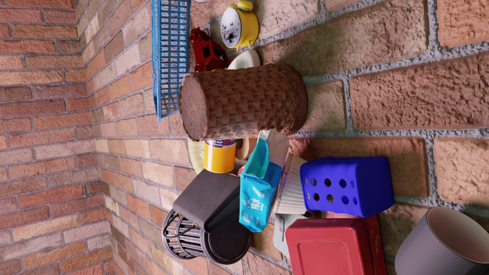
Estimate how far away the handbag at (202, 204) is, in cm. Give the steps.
Opposite edges: (172, 204), (239, 204)
True size ~ 15.6 cm
Size in pixels = 239 - 172 = 67 px
Focal length ~ 350 px
Depth = focal length * true size / size in pixels = 350 * 15.6 / 67 = 81.5 cm
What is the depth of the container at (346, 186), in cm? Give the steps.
Opposite edges: (301, 187), (392, 186)
True size ~ 14.5 cm
Size in pixels = sqrt((392 - 301)**2 + (187 - 186)**2) = 91 px
Depth = focal length * true size / size in pixels = 350 * 14.5 / 91 = 55.8 cm
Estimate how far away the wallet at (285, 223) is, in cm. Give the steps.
Opposite edges: (289, 213), (289, 259)
True size ~ 9.3 cm
Size in pixels = 259 - 213 = 46 px
Depth = focal length * true size / size in pixels = 350 * 9.3 / 46 = 70.8 cm
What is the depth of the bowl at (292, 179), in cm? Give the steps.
Opposite edges: (291, 153), (289, 214)
True size ~ 11.3 cm
Size in pixels = sqrt((291 - 289)**2 + (214 - 153)**2) = 61 px
Depth = focal length * true size / size in pixels = 350 * 11.3 / 61 = 64.8 cm
